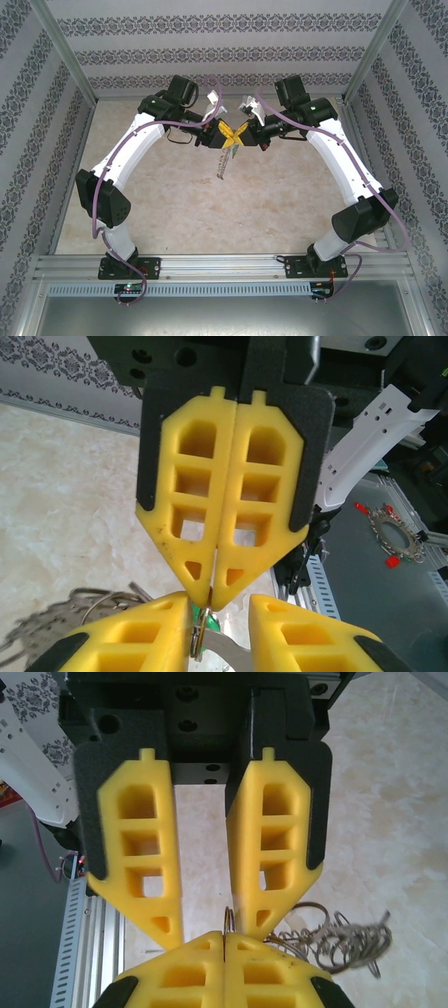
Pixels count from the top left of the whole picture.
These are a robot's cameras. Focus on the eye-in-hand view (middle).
**Question:** Looking at this photo, what's the depth of point (83, 561), in cm? Roughly is fine. Tell me briefly.
**Answer:** I'd say 40 centimeters.

**Question:** From where this photo was taken, how far away is point (160, 623), in cm? Roughly is fine. Tell me briefly.
**Answer:** It's roughly 7 centimeters from the lens.

**Question:** From this vantage point, how far off is point (348, 627), in cm? Roughly is fine. Tell me briefly.
**Answer:** The camera is 7 centimeters from point (348, 627).

**Question:** Give me the direct distance from point (430, 460) to point (309, 515). Measure in cm. Roughly is fine. Tell me briefly.
**Answer:** Close to 400 centimeters.

**Question:** how far away is point (430, 460) from the camera in this shot
Measure in cm. Roughly is fine. Tell me briefly.
**Answer:** Depth: 319 centimeters.

**Question:** Depth estimate for point (309, 515), please. Measure in cm. Roughly is fine. Tell me briefly.
**Answer:** Point (309, 515) sits about 8 centimeters away.

